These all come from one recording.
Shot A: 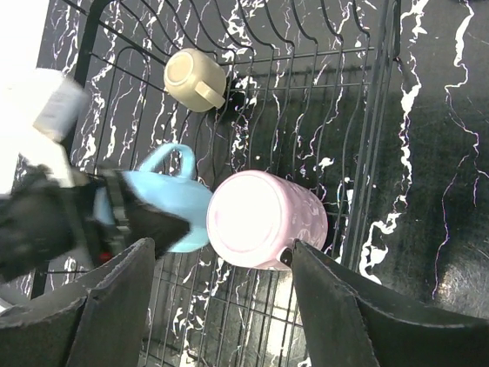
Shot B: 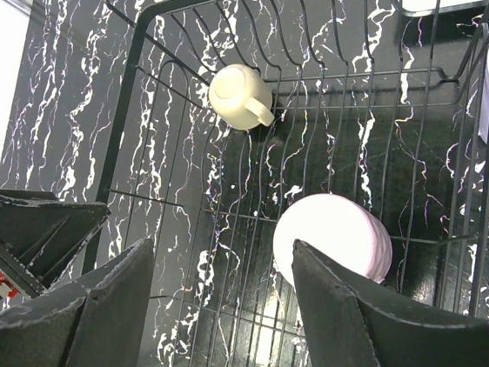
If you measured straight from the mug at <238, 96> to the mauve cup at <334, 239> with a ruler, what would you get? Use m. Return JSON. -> {"answer_m": 0.191}
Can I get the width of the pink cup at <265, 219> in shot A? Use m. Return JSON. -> {"answer_m": 0.078}
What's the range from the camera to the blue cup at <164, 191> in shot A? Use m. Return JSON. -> {"answer_m": 0.301}
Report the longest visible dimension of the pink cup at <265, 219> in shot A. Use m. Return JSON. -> {"answer_m": 0.119}
